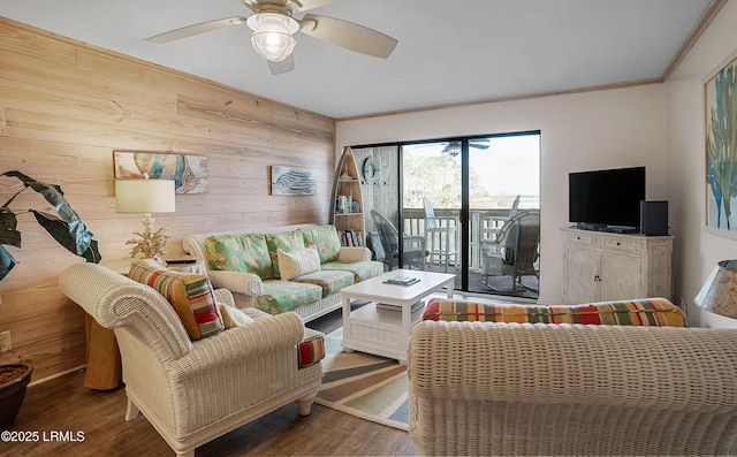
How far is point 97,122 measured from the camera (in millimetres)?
3012

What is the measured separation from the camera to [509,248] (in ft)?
16.0

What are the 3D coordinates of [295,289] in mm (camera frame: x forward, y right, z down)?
(3484, -636, 531)

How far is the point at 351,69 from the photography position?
3611 mm

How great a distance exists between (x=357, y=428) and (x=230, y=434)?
26.4 inches

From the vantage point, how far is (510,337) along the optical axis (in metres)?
0.97

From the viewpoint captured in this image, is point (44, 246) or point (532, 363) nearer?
point (532, 363)

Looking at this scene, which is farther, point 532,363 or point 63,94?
point 63,94

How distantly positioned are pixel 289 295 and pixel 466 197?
271 cm

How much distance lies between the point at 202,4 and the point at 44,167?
5.16 ft

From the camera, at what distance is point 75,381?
9.04 feet

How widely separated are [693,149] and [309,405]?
10.9 ft

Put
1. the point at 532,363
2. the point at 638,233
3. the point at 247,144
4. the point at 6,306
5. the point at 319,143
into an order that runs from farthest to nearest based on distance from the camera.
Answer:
the point at 319,143 > the point at 247,144 > the point at 638,233 > the point at 6,306 > the point at 532,363

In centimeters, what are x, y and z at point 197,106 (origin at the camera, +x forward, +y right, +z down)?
(380, -162, -116)

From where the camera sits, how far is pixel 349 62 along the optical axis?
135 inches

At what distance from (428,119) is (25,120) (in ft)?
13.1

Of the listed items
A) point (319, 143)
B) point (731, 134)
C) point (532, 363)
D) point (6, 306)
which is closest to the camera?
point (532, 363)

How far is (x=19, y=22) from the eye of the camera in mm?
2580

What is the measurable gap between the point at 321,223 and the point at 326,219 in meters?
0.15

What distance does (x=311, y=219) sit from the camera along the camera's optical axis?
211 inches

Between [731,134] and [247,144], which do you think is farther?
[247,144]

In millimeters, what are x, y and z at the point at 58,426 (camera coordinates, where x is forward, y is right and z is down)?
(2201, -1705, 1088)

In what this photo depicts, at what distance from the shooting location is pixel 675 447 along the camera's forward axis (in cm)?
102
